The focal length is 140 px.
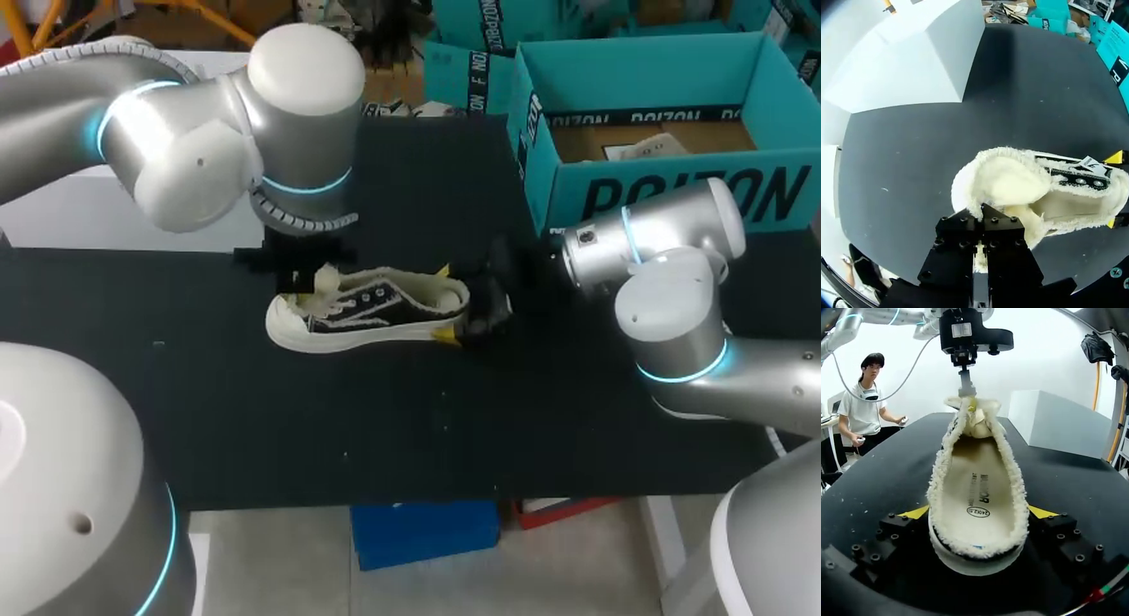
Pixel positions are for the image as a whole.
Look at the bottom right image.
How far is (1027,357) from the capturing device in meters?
1.031

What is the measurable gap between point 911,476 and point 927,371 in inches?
57.64

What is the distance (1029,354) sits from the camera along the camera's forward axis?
1012mm

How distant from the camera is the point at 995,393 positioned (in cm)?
127.8

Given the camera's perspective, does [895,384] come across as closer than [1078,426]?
No

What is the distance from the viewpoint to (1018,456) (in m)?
0.255

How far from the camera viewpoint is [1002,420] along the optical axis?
0.563 meters

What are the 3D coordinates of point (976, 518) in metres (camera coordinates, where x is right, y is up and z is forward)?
(0.001, -0.041, 0.092)

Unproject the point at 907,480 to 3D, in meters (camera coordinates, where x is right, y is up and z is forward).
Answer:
(-0.091, -0.025, 0.164)

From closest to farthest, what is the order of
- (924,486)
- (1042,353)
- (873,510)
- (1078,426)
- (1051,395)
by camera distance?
(873,510)
(924,486)
(1051,395)
(1078,426)
(1042,353)

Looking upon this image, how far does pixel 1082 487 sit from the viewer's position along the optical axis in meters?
0.172

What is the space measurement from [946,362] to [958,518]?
4.971 ft

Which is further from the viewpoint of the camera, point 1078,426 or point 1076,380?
point 1076,380

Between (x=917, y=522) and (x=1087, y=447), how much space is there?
17.24 inches

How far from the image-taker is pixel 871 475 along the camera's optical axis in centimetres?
16.0

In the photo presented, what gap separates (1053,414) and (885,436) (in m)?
1.272

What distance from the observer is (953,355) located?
158mm
